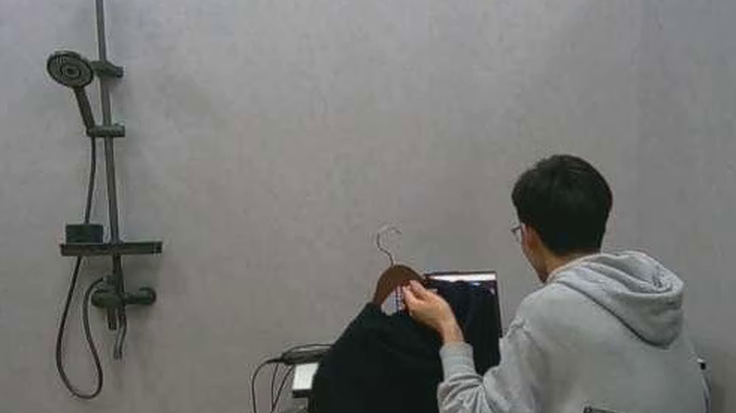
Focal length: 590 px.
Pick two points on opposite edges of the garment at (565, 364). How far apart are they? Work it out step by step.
Physical size ≈ 47.4 cm
Edge pixels: (440, 391), (687, 339)
Size in the image = √((687 − 440)² + (391 − 339)²) = 252 px
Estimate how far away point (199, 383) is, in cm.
194.2
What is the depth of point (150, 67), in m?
1.820
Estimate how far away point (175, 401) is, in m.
1.935
